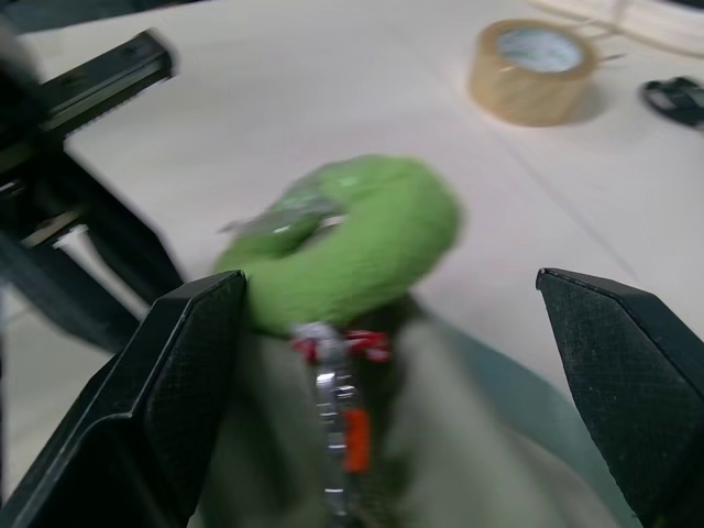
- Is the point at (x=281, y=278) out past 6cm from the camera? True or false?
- true
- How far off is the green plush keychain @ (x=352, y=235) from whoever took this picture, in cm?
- Somewhere near 9.8cm.
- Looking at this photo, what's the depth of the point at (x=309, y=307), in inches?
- Close to 3.8in.
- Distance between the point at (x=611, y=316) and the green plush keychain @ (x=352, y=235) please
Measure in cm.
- It's about 5.3cm.
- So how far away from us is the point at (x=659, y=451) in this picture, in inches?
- The depth is 2.5in.
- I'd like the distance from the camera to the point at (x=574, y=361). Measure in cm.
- Maybe 8.8cm.
